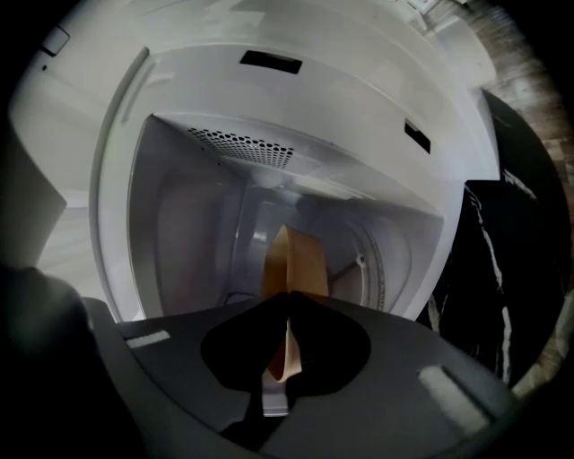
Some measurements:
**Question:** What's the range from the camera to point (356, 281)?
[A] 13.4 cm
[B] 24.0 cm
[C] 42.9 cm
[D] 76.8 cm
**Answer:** [A]

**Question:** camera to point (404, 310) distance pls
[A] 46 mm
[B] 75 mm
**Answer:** [B]

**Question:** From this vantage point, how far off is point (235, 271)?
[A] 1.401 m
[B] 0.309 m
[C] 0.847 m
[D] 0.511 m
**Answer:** [B]

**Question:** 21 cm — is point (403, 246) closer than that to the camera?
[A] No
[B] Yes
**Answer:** [B]

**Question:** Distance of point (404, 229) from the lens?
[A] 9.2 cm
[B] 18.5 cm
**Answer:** [A]

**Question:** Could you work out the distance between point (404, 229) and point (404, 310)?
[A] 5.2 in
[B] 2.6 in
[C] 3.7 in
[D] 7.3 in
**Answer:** [B]

